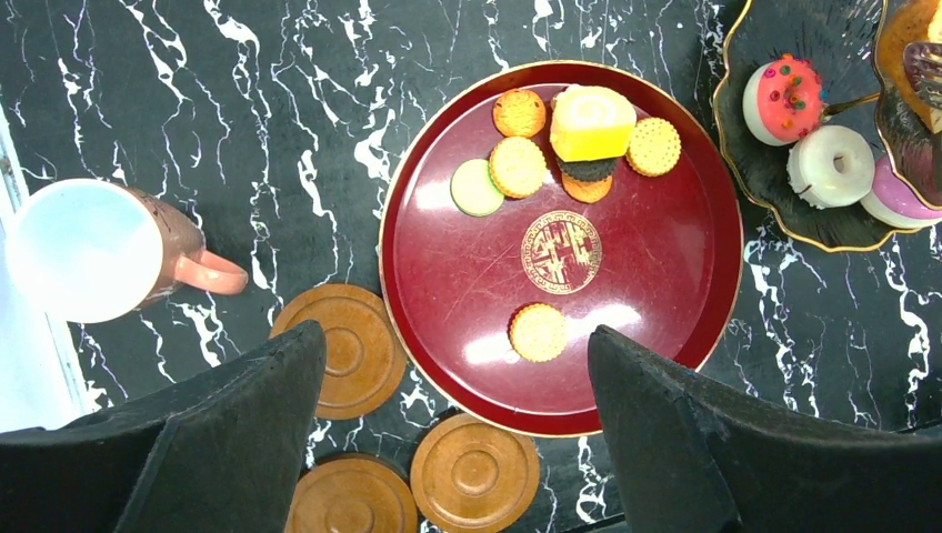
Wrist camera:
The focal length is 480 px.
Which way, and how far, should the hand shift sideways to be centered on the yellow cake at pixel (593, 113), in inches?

Right: 3.9 in

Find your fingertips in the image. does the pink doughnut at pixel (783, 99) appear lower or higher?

Higher

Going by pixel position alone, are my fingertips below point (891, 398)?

No

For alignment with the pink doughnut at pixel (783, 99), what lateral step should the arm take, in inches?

Right: 10.3 in

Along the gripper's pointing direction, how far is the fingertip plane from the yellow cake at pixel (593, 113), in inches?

9.3 in

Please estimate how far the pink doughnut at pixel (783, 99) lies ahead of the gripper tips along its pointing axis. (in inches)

10.6 in

